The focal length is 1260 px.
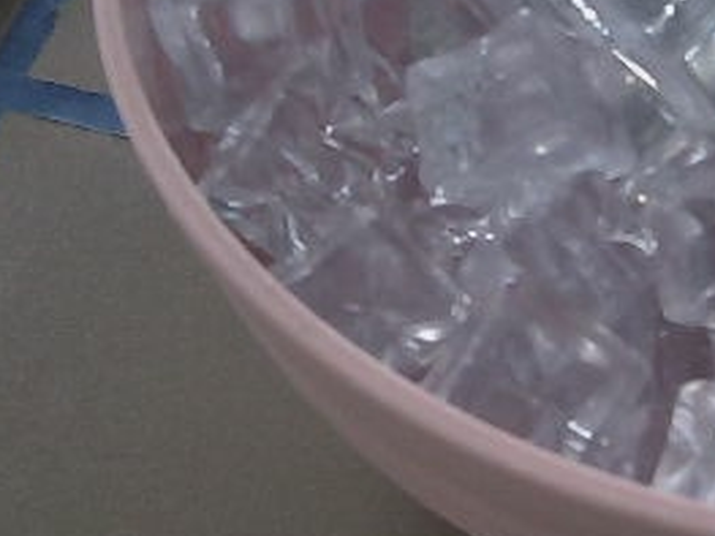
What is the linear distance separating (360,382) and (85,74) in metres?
0.168

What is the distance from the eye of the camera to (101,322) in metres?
0.262

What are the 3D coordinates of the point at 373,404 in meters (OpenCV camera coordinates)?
(0.002, 0.016, 0.149)

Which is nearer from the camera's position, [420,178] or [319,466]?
[420,178]

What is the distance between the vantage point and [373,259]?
18.0 cm

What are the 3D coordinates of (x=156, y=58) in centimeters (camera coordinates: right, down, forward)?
(-2.9, -3.0, 18.6)

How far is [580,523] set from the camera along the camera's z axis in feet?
0.471

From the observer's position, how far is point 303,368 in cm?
16.4

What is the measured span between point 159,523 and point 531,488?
117 millimetres

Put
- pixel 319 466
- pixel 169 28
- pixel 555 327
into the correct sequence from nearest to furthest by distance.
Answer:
pixel 555 327, pixel 169 28, pixel 319 466

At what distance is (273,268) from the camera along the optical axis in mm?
179

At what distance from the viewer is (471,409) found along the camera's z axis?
16.7 cm

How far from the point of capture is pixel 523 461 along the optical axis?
137 millimetres

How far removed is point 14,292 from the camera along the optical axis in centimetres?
26.7

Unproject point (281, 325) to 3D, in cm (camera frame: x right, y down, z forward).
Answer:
(-0.9, 0.7, 15.6)

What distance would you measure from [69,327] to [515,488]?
14.1 centimetres

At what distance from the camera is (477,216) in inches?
7.09

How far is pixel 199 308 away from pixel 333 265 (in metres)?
0.088

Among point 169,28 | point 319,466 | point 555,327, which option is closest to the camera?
point 555,327

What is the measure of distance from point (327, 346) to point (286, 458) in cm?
9.8

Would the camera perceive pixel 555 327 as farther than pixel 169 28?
No
